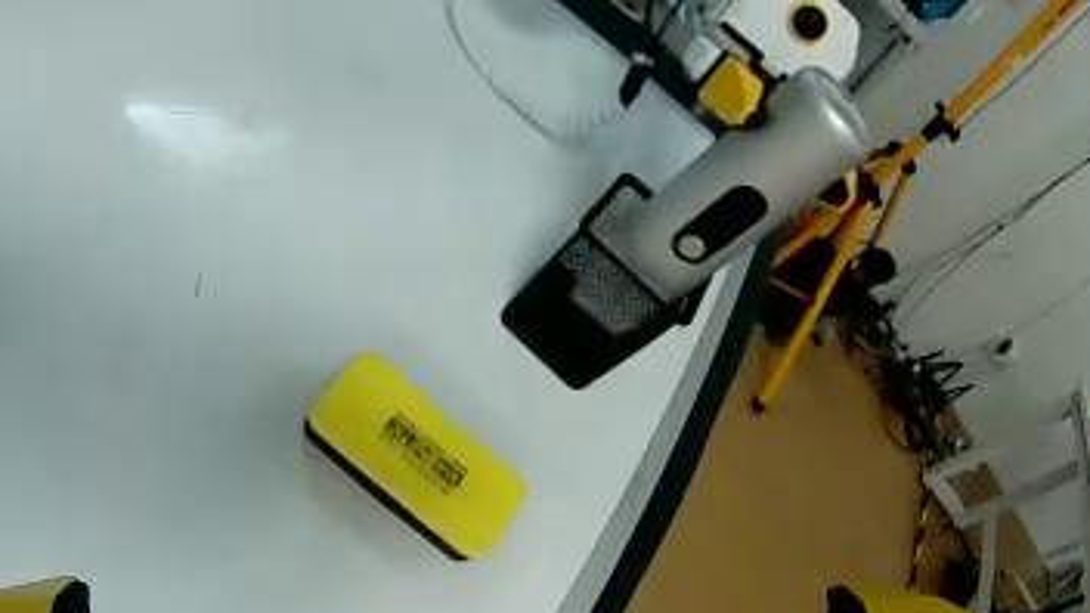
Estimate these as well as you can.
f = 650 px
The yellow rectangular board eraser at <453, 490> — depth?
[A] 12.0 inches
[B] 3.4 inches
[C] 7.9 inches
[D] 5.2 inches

[A]

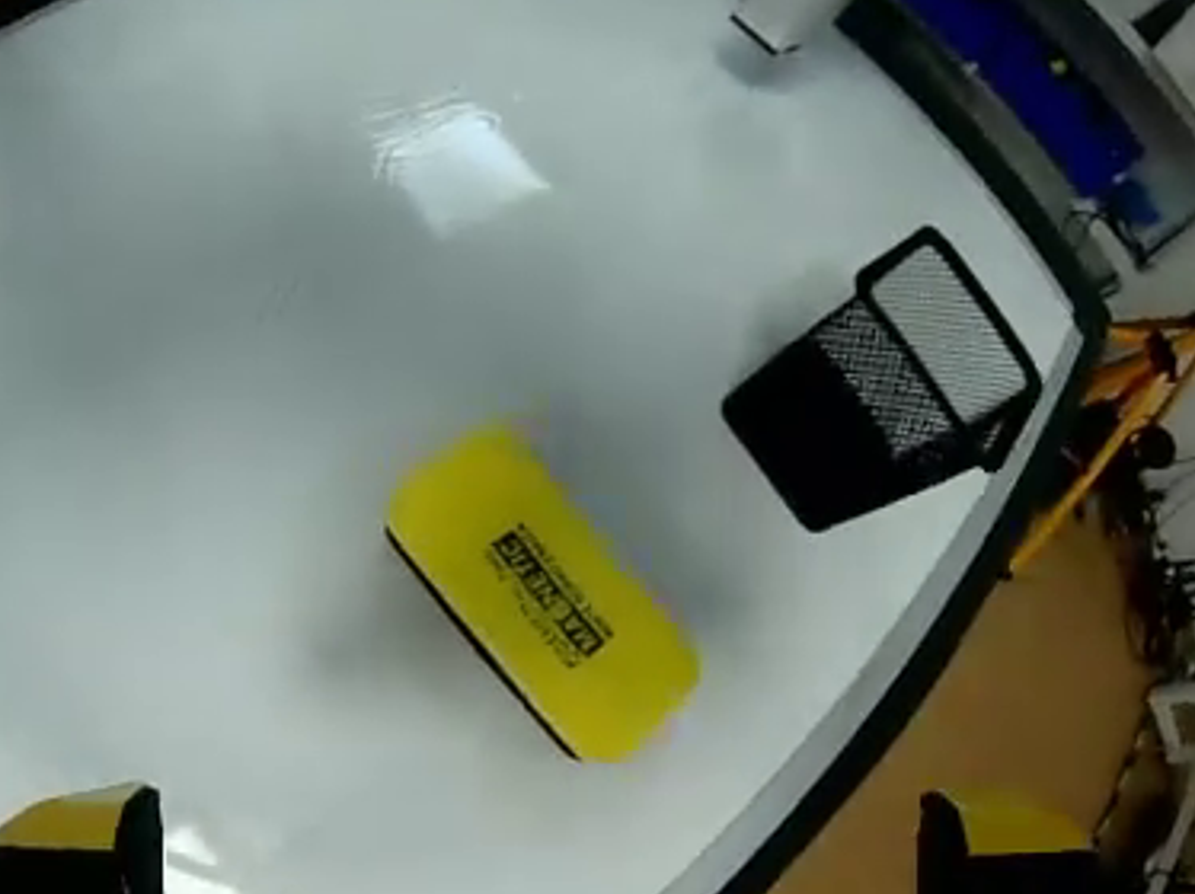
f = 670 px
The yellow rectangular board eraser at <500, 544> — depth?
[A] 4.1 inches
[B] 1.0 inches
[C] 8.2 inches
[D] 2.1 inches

[C]

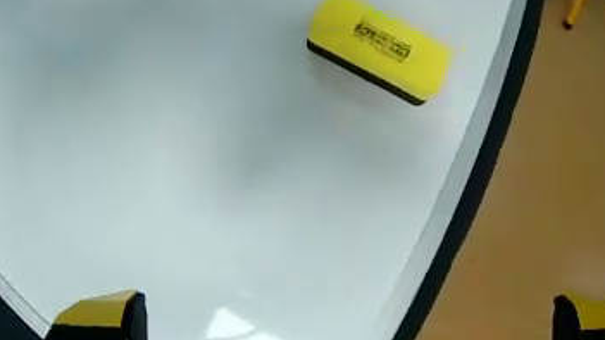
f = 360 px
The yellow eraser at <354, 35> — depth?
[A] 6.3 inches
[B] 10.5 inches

[B]

